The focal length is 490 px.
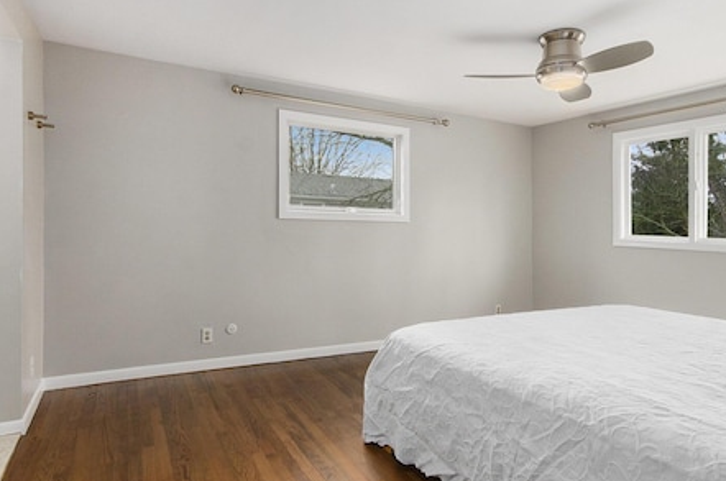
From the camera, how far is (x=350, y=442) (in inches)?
98.5

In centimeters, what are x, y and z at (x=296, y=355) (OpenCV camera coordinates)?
(-55, 97, 413)

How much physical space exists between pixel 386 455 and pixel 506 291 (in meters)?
3.37

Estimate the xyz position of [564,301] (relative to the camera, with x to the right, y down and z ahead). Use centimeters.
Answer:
(219, 66, 514)

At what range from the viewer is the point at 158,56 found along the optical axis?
141 inches

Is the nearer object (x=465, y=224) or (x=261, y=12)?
(x=261, y=12)

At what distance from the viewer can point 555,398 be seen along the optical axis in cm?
156

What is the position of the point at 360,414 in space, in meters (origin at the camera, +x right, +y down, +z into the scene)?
(-0.01, 1.04, 2.89)

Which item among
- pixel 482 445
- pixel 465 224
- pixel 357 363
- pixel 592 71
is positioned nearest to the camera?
pixel 482 445

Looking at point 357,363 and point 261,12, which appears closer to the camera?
point 261,12

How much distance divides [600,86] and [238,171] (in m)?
3.04

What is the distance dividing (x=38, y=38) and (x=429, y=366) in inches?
125

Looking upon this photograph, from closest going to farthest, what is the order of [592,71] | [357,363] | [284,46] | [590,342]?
[590,342] < [592,71] < [284,46] < [357,363]

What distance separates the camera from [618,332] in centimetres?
232

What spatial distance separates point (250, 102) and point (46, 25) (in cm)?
136

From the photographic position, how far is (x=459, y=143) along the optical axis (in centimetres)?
502

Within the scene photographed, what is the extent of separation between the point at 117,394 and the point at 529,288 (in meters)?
4.20

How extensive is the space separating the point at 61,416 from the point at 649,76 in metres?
4.66

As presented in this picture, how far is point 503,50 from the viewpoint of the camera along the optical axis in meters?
3.23

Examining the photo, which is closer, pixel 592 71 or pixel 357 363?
pixel 592 71

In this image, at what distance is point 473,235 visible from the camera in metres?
5.13

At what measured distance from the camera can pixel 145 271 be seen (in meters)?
3.63

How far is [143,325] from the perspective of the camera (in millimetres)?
3634
